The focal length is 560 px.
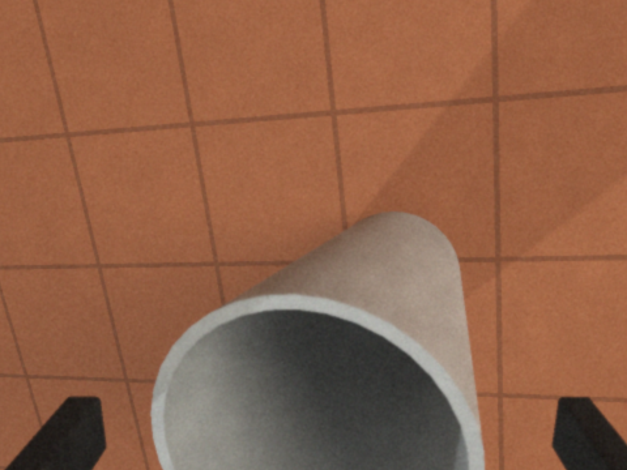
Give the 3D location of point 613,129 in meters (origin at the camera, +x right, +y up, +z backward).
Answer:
(0.101, 0.035, -0.183)

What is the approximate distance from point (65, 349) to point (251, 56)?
0.170m

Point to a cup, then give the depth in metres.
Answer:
(332, 413), 0.174 metres

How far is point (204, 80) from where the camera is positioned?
0.222 metres

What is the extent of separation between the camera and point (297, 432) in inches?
6.40

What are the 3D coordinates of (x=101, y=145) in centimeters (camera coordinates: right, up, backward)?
(-8.8, 3.7, -24.4)

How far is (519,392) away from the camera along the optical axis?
21.8 cm

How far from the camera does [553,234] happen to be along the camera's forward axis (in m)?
0.198

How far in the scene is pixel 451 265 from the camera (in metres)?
0.179

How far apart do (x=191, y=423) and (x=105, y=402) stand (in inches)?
6.76

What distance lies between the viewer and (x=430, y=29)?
0.192 m

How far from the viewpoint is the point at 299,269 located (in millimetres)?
128

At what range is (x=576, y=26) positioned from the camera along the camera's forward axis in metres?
0.179
